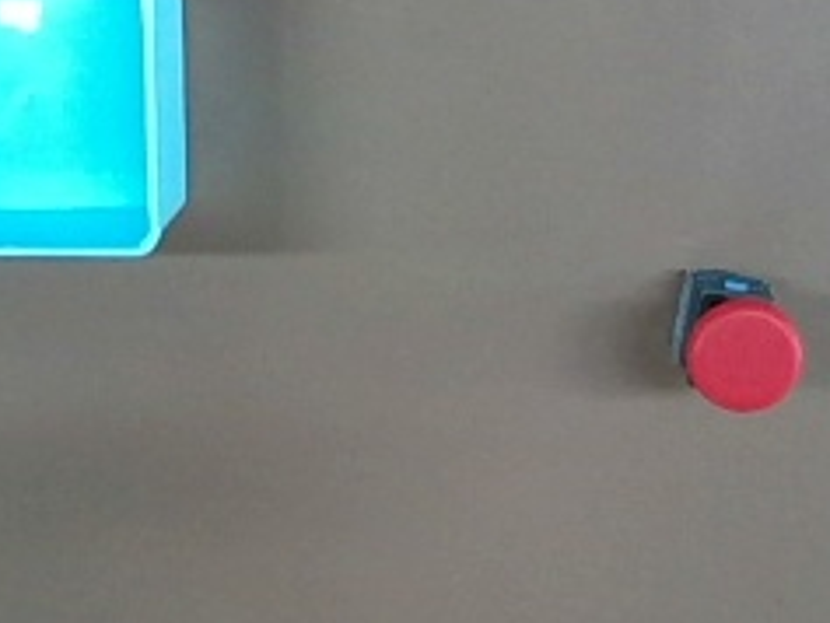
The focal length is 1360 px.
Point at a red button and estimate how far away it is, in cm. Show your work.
Position in the image: (747, 344)
Opposite edges: (688, 355), (803, 355)
Span in pixels = 803 - 688 = 115 px
True span ≈ 3.8 cm
Depth = focal length · true span / span in pixels = 1360 · 3.8 / 115 = 44.9 cm
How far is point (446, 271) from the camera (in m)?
0.54
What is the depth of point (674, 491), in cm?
53.7
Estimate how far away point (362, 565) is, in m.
0.55
